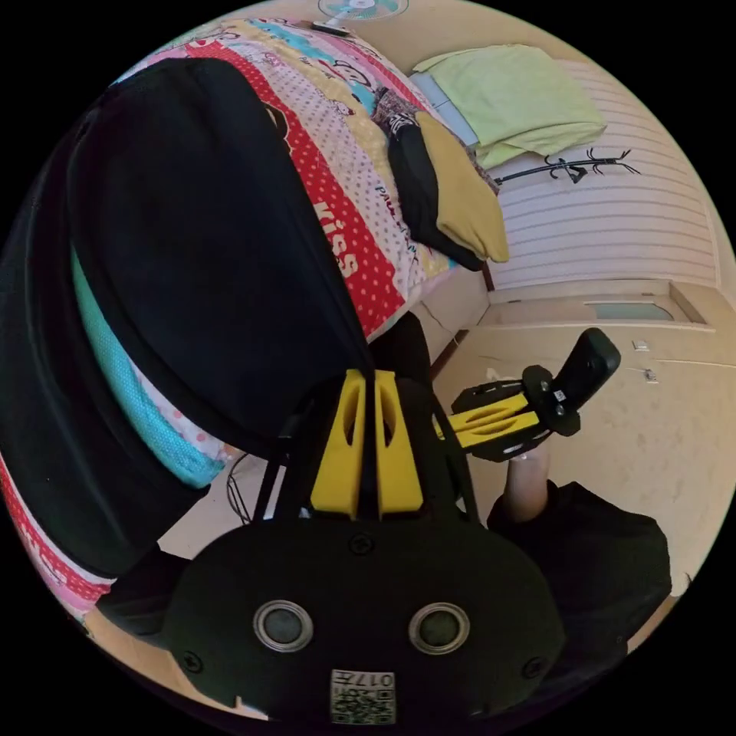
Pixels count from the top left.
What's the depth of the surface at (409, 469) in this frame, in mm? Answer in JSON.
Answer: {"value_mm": 71}
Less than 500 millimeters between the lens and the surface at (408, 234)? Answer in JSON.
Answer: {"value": true}
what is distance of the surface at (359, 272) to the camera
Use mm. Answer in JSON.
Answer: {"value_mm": 260}
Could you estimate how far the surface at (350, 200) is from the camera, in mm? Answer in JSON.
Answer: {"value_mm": 236}
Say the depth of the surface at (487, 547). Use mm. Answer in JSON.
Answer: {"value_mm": 43}
